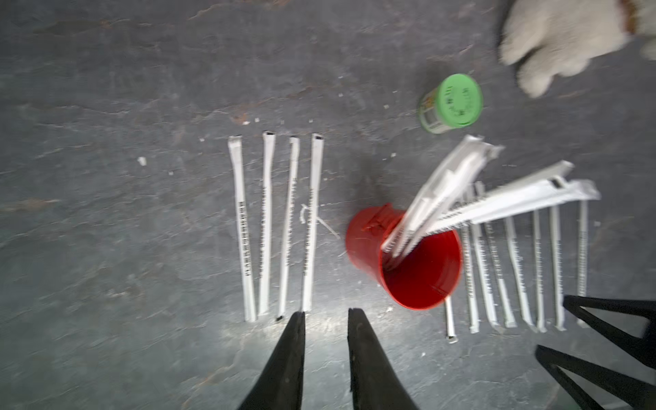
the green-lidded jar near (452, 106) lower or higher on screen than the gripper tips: higher
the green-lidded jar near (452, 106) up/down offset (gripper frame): 4.9 centimetres up
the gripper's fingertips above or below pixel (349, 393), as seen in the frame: above
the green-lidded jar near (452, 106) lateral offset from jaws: 17.2 centimetres to the right
